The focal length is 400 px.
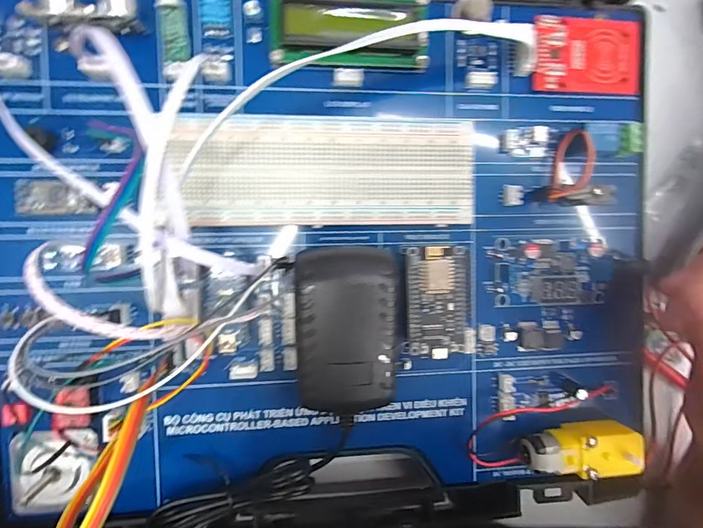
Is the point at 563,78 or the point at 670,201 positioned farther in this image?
the point at 670,201

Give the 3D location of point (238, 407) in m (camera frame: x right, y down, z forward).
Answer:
(-0.061, 0.077, 0.219)

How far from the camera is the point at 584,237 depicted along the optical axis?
0.23 meters

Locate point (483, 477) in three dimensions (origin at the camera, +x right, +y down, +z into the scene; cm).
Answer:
(7.7, 12.3, 23.3)

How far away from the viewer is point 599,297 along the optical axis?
23.1 centimetres

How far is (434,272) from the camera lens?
0.21 metres

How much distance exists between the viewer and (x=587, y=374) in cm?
23.4

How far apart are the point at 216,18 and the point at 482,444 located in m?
0.27

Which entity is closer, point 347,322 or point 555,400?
point 347,322

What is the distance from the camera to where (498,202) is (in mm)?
225

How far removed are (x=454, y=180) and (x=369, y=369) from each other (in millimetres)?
108

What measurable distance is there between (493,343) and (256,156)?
0.17 meters

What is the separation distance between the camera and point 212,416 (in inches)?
8.59

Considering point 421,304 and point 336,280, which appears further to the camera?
point 421,304

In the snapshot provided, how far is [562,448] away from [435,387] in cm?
7.3

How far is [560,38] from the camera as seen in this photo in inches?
8.51

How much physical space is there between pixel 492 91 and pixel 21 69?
0.779ft

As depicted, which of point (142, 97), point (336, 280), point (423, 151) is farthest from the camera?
point (423, 151)

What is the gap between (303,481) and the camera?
0.21m

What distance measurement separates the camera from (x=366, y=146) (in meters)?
0.20

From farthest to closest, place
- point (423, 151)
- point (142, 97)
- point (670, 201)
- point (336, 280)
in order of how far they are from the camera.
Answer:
point (670, 201)
point (423, 151)
point (336, 280)
point (142, 97)

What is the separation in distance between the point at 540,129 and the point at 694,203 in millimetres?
132

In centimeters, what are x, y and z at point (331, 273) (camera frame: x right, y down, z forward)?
(-0.9, 0.4, 18.4)
